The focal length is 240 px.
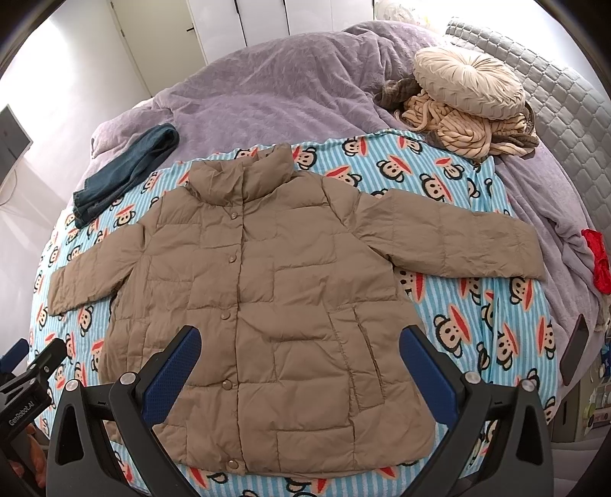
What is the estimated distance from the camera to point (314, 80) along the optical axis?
2.014ft

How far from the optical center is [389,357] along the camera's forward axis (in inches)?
11.40

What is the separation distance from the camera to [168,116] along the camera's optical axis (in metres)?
0.729

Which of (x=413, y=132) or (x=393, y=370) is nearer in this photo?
(x=393, y=370)

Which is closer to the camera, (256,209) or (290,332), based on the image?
(290,332)

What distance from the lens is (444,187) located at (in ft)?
1.417

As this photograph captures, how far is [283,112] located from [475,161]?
0.582 m

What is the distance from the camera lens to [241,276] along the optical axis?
37.1 centimetres

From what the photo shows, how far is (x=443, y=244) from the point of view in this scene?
360 mm

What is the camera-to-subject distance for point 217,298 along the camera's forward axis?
35.1 centimetres

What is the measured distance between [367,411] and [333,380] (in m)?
0.066

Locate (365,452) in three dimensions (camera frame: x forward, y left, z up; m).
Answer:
(0.229, -0.088, -0.254)

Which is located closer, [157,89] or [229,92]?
[229,92]

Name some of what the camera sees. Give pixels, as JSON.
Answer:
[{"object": "quilted headboard", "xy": [565, 115]}]

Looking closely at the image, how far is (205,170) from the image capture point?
45.3 cm

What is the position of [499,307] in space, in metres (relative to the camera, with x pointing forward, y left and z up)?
(0.311, -0.368, -0.086)

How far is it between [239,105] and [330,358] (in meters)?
0.838

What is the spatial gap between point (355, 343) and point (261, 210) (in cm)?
29.5
